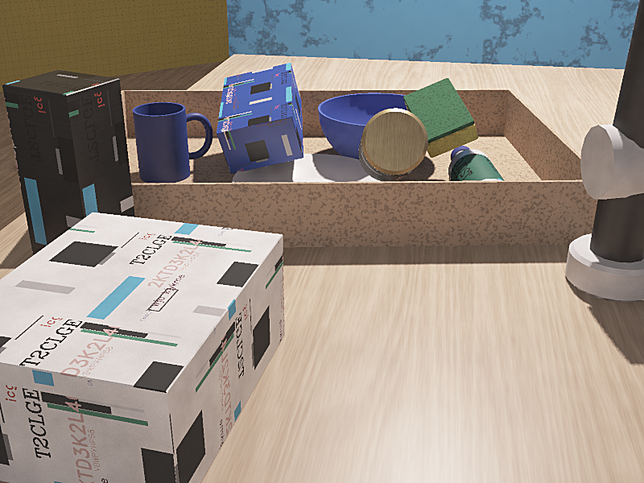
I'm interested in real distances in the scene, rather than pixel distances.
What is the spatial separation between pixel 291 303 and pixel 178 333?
0.238 metres

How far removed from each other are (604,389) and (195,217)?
0.441 metres

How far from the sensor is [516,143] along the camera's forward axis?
1.115 meters

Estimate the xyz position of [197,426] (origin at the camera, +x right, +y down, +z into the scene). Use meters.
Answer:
(-0.080, 0.119, 0.478)

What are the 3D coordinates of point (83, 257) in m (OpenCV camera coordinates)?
(-0.185, 0.012, 0.577)

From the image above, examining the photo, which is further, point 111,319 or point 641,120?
point 641,120

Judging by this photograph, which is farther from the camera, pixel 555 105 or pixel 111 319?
pixel 555 105

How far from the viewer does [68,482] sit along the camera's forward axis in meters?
0.479

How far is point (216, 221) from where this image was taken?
0.803 m

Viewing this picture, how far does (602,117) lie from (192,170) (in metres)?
0.719

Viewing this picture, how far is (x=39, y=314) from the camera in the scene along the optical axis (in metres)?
0.500

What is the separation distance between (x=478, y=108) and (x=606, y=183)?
515mm

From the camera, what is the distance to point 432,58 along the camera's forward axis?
1.684 meters

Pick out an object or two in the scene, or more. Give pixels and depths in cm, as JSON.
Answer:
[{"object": "can", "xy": [392, 145], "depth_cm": 82.3}, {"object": "mug", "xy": [166, 141], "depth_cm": 95.9}, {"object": "box", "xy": [261, 118], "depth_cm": 93.1}]

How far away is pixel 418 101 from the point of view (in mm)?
960

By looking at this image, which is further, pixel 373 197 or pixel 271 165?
pixel 271 165

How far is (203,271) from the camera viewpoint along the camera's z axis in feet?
1.825

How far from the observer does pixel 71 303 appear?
1.682 feet
